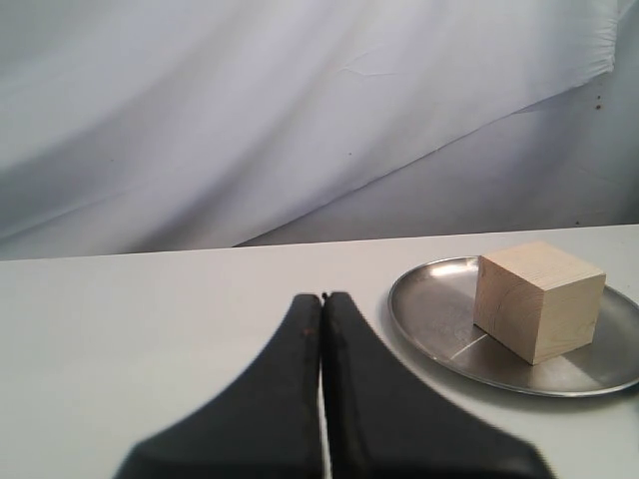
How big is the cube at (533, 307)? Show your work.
Real size ≈ 9.2 cm
Opposite edges: (522, 357), (548, 243)
Size in the image = sqrt((548 - 522)^2 + (357 - 243)^2) = 117 px
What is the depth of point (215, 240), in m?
0.728
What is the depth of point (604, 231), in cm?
57.8
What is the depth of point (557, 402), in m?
0.316
